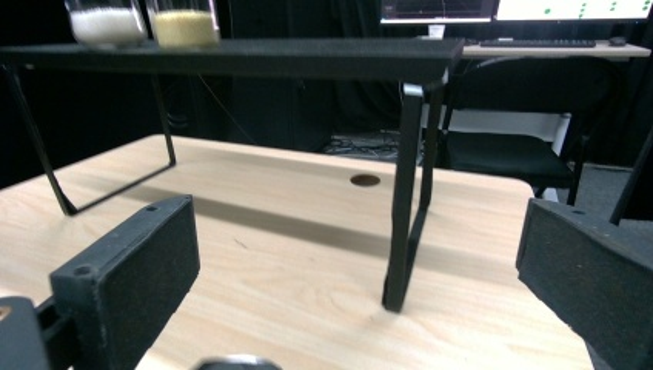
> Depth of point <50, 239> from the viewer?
approximately 41.5 centimetres
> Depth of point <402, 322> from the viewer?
approximately 29.0 centimetres
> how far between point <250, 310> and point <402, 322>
approximately 13.7 centimetres
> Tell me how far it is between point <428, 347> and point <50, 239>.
approximately 45.7 centimetres
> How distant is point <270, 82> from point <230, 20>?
approximately 36.6 centimetres
